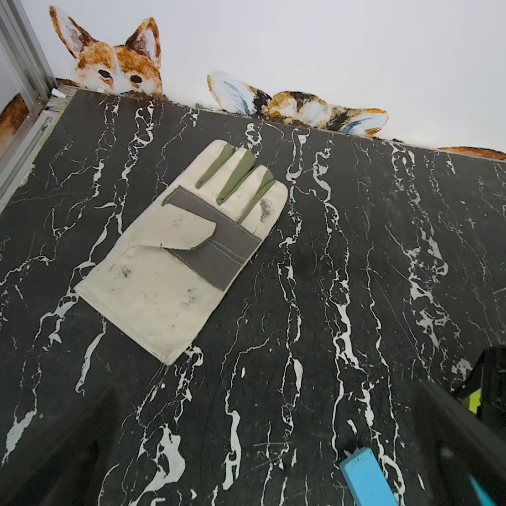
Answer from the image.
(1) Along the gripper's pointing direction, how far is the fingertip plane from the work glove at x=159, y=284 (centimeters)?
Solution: 19.6 cm
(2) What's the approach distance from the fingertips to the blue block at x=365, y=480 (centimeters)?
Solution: 7.2 cm
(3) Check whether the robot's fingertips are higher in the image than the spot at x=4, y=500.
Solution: yes
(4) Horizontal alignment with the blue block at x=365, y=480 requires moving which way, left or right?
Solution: right
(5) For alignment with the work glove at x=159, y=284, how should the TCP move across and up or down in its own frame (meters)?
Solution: left: 0.112 m; down: 0.107 m
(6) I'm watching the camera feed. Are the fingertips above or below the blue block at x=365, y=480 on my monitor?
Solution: above
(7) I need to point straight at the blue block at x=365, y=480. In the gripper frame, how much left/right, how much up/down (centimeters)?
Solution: right: 8.1 cm; down: 19.8 cm
